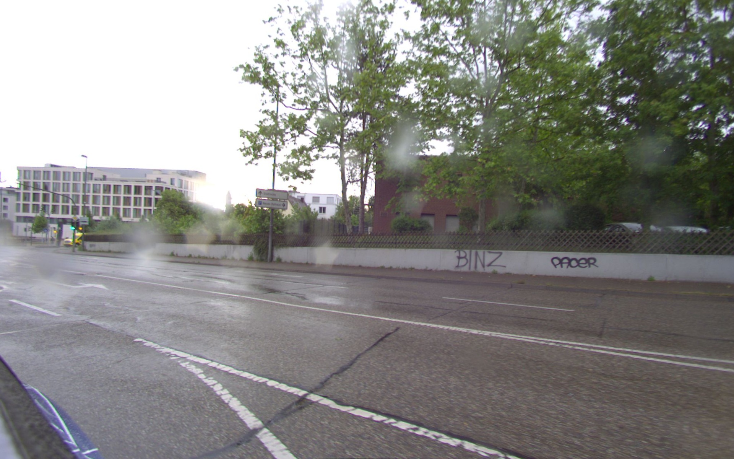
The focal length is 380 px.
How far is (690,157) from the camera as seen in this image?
13.2m

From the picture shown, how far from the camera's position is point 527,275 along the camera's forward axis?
536 inches

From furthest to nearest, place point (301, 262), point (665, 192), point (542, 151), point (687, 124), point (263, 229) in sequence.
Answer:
point (263, 229) → point (301, 262) → point (542, 151) → point (665, 192) → point (687, 124)

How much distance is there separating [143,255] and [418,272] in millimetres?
25772

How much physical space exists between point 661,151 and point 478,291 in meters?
6.28

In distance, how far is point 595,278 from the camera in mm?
12490

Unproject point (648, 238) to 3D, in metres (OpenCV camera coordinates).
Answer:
(9.06, 0.32, 12.01)

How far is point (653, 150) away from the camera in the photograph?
12251mm

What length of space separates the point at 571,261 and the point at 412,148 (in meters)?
15.2

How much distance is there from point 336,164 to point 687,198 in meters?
14.2

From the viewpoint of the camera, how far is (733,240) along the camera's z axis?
10892mm

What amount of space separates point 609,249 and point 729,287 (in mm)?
3012

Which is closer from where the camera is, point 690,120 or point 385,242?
point 690,120

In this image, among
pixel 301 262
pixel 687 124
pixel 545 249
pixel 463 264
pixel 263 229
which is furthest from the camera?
pixel 263 229

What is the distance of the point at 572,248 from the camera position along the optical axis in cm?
1365

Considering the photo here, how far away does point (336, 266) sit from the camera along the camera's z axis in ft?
63.3

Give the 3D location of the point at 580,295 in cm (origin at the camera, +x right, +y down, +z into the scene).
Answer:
(565, 170, 986)

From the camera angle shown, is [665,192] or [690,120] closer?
[690,120]

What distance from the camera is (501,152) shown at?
44.8ft

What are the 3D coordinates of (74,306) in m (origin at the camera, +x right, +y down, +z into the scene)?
(-6.03, 1.59, 8.01)

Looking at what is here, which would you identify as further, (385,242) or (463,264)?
(385,242)

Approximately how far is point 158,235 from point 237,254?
35.6ft

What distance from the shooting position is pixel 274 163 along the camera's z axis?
17.9 meters
